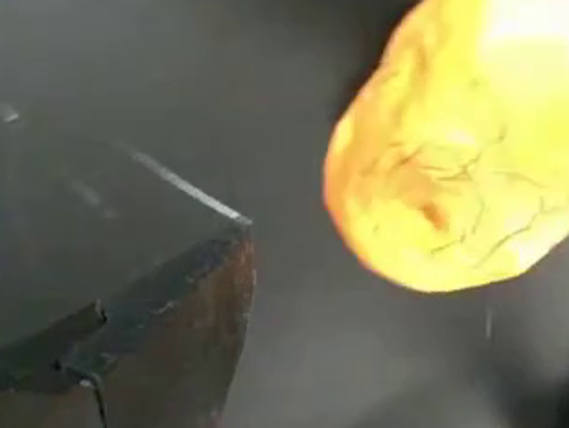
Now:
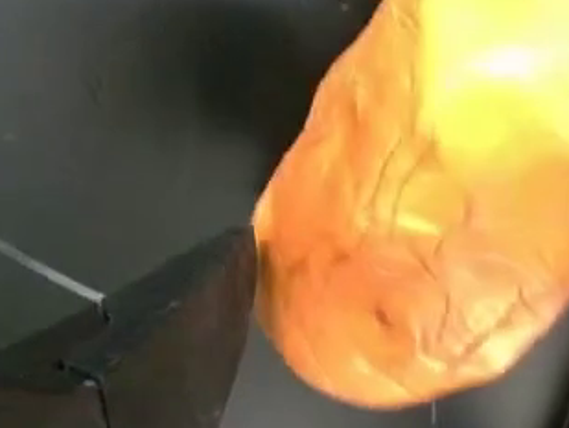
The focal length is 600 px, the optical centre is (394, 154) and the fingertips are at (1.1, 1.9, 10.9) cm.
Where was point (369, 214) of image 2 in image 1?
[426, 132]
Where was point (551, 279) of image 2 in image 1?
[568, 197]
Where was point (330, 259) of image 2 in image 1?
[394, 163]
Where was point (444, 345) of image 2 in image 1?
[478, 242]
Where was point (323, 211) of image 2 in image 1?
[392, 126]
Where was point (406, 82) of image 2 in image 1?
[467, 31]
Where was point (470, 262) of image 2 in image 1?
[502, 176]
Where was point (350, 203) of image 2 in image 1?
[413, 122]
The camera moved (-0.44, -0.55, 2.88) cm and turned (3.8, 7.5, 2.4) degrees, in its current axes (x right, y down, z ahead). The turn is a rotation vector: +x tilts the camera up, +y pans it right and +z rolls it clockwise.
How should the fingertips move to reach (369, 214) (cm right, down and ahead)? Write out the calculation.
Same point in image 1: (426, 132)
Lens distortion: small
Corrected for the turn = (426, 132) rotated by (-3.8, -7.5, -2.4) degrees = (347, 172)
Disparity in y = 172 - 214 = -42 px
Pixels from centre = 172 - 154 = 18 px
Depth = (focal length · move down - pixels from centre · move ahead) / disparity = (600 · (-0.55) - 18 · 2.88) / (-42) = (-330 - 51.84) / (-42) = -381.84 / (-42) = 9.1 cm
Right of the camera = (x - centre x) · depth / focal length = (369 - 394) · 9.1 / 600 = -0.4 cm
Down from the camera = (y - centre y) · depth / focal length = (214 - 154) · 9.1 / 600 = 0.9 cm
From the fingertips = (right, down, depth) - fingertips = (-0.4, 0.9, 9.1) - (1.1, 1.9, 10.9) = (-1.5, -1.0, -1.8) cm
Between the fingers? maybe
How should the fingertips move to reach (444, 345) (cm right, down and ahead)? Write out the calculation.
Same point in image 1: (478, 242)
Lens distortion: small
Corrected for the turn = (478, 242) rotated by (-3.8, -7.5, -2.4) degrees = (404, 280)
Disparity in y = 280 - 345 = -65 px
Pixels from centre = 280 - 154 = 126 px
Depth = (focal length · move down - pixels from centre · move ahead) / disparity = (600 · (-0.55) - 126 · 2.88) / (-65) = (-330 - 362.88) / (-65) = -692.88 / (-65) = 10.7 cm
Right of the camera = (x - centre x) · depth / focal length = (444 - 394) · 10.7 / 600 = 0.9 cm
Down from the camera = (y - centre y) · depth / focal length = (345 - 154) · 10.7 / 600 = 3.4 cm
From the fingertips = (right, down, depth) - fingertips = (0.9, 3.4, 10.7) - (1.1, 1.9, 10.9) = (-0.2, 1.5, -0.2) cm
Between the fingers? maybe
